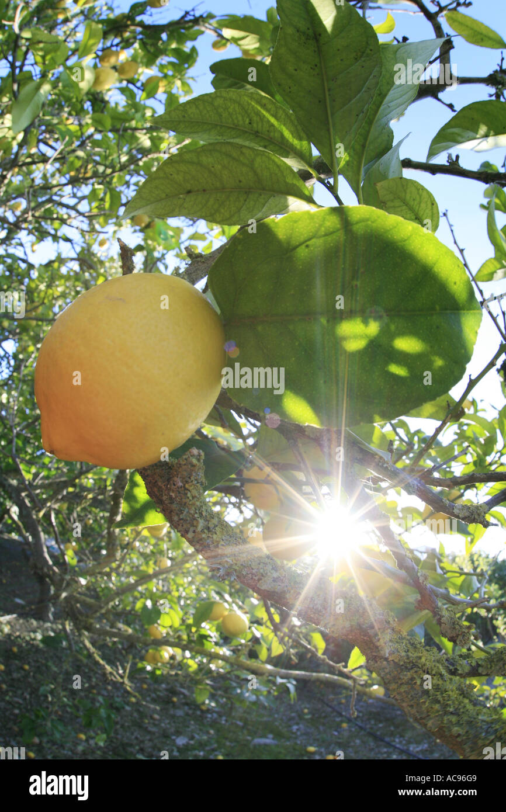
| gripper opening for the unripe lemon seen at (129, 371) | 6.8 cm |
| the large green leaf seen at (352, 330) grasp width | 7.8 cm |
